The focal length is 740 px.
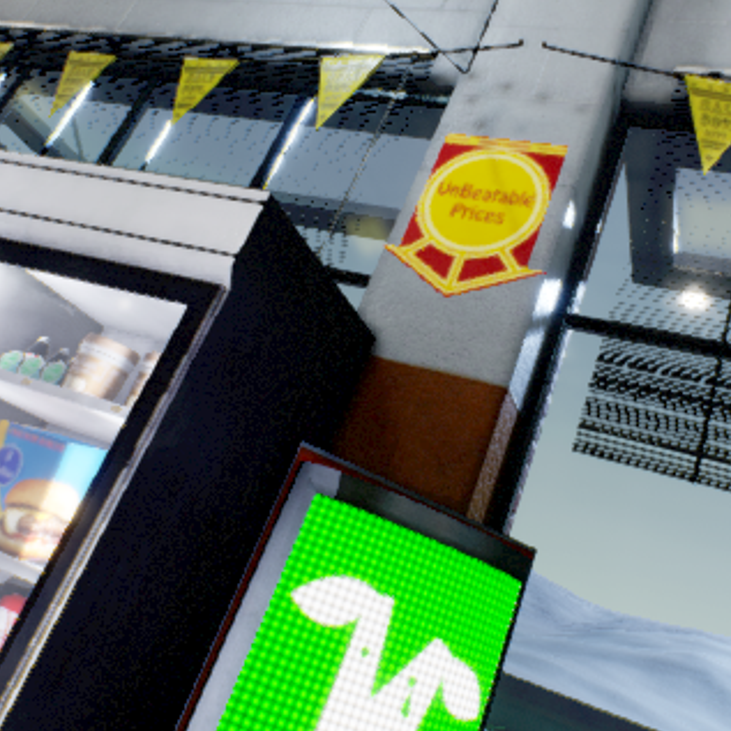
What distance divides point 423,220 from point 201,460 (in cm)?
145

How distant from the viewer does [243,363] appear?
2194 mm

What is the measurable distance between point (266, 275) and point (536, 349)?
119cm

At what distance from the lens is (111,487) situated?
189 centimetres

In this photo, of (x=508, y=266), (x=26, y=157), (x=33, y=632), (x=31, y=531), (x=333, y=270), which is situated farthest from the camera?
(x=333, y=270)

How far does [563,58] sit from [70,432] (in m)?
2.57

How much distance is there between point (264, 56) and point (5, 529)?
9.75ft

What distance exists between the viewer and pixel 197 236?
214 cm

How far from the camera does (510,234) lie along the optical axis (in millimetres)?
2881

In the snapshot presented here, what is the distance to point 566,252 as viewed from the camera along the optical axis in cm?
296

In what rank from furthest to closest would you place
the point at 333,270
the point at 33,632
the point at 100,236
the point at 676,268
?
the point at 676,268, the point at 333,270, the point at 100,236, the point at 33,632

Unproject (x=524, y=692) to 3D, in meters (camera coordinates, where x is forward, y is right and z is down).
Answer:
(10.06, 2.22, 4.39)

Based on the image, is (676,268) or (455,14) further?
(676,268)

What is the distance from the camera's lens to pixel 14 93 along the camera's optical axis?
202 inches

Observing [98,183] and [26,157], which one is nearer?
[98,183]

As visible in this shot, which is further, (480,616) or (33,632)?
(480,616)

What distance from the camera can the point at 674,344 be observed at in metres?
2.58

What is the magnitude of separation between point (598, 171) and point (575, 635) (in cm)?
6425

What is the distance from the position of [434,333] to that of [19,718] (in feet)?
5.59

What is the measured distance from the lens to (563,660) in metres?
38.3

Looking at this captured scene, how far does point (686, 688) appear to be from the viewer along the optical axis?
4091 centimetres

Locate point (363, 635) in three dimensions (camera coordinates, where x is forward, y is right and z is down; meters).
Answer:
(1.88, 0.01, 0.66)

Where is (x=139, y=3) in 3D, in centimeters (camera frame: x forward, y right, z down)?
(492, -145, -239)
